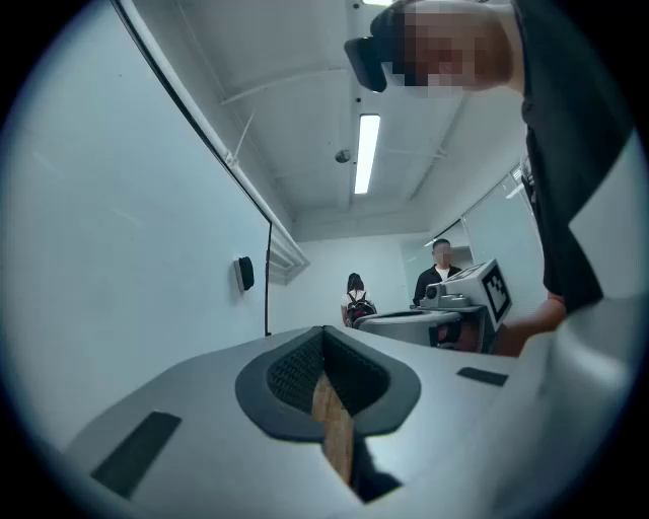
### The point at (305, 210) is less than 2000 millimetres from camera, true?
nope

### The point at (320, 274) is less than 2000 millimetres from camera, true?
nope

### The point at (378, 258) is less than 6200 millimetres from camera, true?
yep

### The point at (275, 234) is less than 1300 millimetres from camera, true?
nope

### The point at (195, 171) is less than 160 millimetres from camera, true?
nope

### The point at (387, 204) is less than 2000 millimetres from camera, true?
nope

